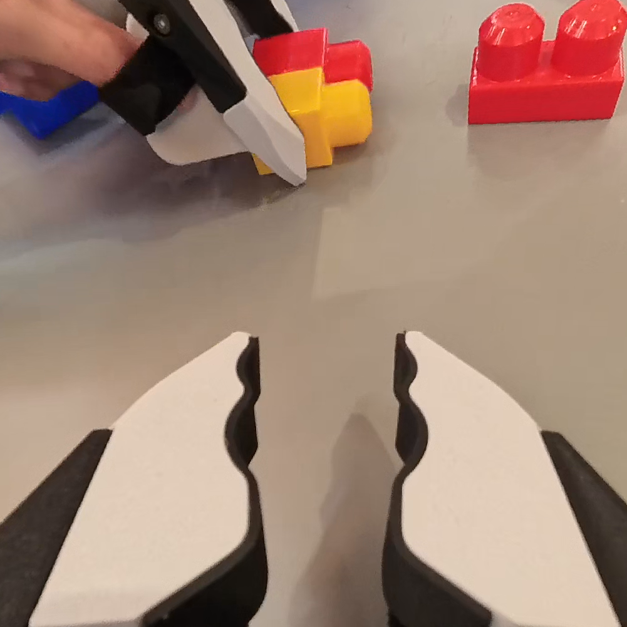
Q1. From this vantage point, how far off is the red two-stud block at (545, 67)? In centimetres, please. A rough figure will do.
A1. 24 cm

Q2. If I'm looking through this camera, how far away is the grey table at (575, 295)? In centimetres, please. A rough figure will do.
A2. 19 cm

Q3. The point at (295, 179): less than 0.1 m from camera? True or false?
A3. False

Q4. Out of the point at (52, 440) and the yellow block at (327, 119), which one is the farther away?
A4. The yellow block at (327, 119)

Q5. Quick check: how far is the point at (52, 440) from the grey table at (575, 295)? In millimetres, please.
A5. 218 mm

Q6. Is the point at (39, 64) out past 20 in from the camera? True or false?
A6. False

